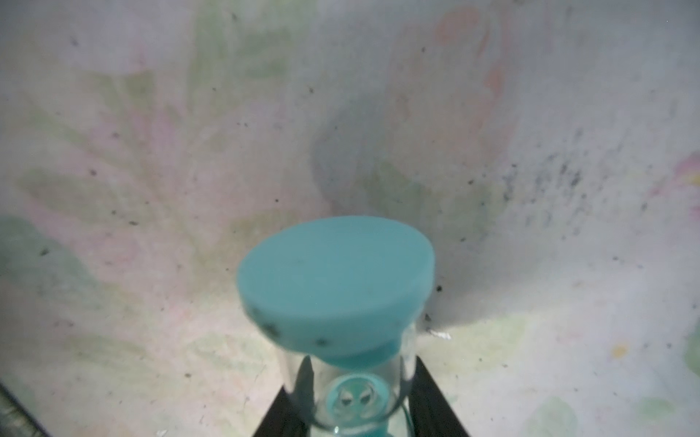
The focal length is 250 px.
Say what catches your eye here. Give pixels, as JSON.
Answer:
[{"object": "teal hourglass", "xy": [335, 272]}]

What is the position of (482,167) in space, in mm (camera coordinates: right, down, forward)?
(45, -18, 84)

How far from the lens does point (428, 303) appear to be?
0.334 feet

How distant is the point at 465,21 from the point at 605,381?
0.162 m

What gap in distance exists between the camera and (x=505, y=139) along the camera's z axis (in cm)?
8.1

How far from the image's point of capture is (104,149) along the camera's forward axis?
8.2 centimetres

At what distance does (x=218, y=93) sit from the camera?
0.251 feet

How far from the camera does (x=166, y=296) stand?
0.101m

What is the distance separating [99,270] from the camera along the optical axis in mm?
97

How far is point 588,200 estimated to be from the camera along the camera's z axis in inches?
3.48

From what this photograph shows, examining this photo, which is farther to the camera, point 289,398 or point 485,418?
point 485,418

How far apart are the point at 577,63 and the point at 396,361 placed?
0.319ft

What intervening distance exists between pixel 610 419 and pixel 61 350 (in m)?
0.270

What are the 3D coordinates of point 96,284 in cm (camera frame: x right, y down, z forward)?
(-10.3, 2.3, 9.9)

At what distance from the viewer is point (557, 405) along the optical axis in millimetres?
124

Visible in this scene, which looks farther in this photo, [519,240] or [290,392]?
[519,240]

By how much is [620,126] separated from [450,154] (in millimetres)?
56

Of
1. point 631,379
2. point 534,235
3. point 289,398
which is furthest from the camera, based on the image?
point 631,379
